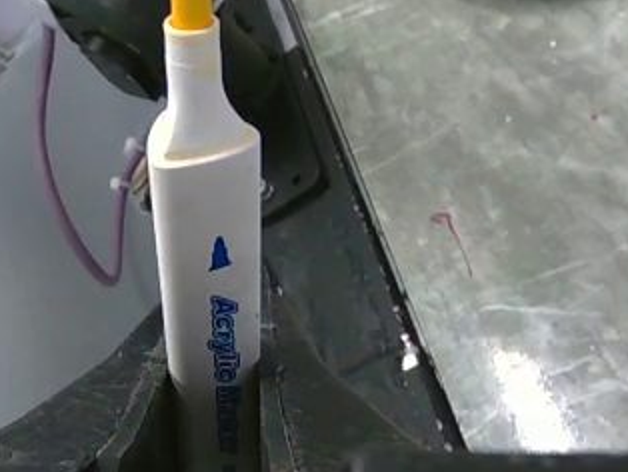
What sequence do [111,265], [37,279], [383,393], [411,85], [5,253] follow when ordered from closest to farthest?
1. [383,393]
2. [411,85]
3. [111,265]
4. [37,279]
5. [5,253]

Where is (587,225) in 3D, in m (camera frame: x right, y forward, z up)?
(0.117, 0.349, 0.005)

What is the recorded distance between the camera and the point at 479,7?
1.425ft

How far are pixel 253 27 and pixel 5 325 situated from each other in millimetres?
280

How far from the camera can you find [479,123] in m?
0.403

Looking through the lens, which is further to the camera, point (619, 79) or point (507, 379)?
point (619, 79)

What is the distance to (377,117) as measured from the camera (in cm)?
44.3

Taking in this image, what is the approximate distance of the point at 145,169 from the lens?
21.04 inches

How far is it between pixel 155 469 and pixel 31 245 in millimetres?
534

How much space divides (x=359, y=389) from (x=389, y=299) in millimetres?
46

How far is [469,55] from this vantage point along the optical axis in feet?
1.393

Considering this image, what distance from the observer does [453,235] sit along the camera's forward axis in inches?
15.14

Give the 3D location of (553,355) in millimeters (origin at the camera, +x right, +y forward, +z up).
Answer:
(98, 334, -49)

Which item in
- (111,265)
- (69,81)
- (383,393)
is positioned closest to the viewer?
(383,393)

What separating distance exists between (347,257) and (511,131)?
0.103 meters

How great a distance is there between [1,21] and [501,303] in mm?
572

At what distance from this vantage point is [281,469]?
73 millimetres

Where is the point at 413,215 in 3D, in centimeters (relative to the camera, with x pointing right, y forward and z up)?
(4.9, 40.2, 1.1)

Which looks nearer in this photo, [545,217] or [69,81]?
[545,217]

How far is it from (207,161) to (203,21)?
1.6 cm

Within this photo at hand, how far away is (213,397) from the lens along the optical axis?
11.1cm

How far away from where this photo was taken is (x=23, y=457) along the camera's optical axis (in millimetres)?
72
